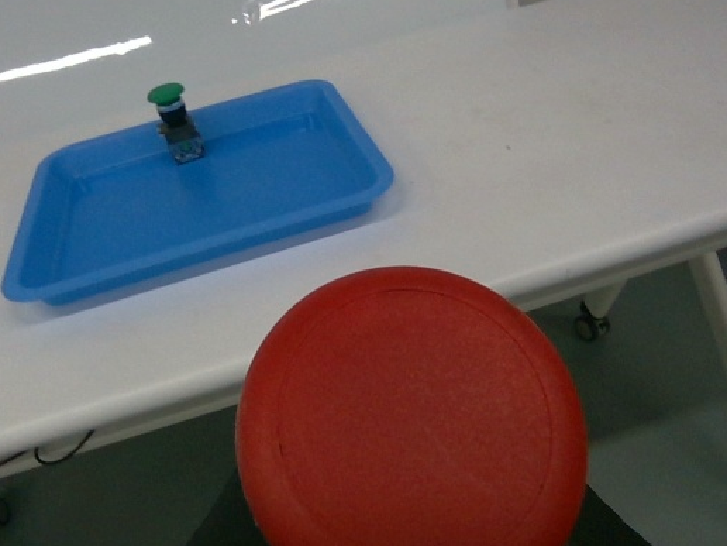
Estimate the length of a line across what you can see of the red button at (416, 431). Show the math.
Physical span ≈ 4.0 cm
Edges: (235, 431), (585, 431)
Span in pixels = 585 − 235 = 350 px
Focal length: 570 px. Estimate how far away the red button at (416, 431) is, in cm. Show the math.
Distance from the camera = focal length × physical span / span in pixels = 570 × 4.0 / 350 = 6.5 cm
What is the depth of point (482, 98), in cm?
61.1
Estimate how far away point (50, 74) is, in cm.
73.1
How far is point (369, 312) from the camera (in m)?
0.07
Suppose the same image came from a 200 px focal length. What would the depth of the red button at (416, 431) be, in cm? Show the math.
Distance from the camera = focal length × physical span / span in pixels = 200 × 4.0 / 350 = 2.3 cm
